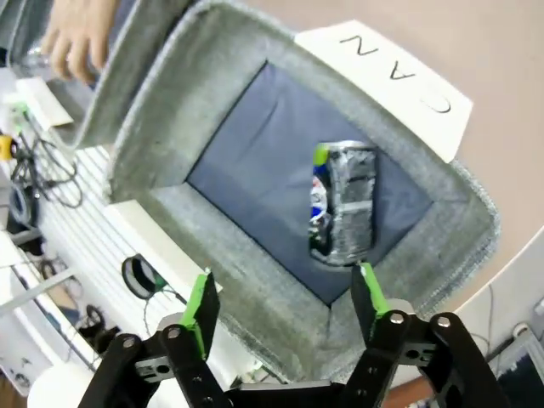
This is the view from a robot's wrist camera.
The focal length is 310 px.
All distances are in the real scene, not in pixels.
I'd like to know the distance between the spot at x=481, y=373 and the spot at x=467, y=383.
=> 0.006m
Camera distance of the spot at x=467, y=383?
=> 0.066m
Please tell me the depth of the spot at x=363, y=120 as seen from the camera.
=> 0.263m
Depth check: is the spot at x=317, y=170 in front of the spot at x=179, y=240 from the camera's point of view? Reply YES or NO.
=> YES
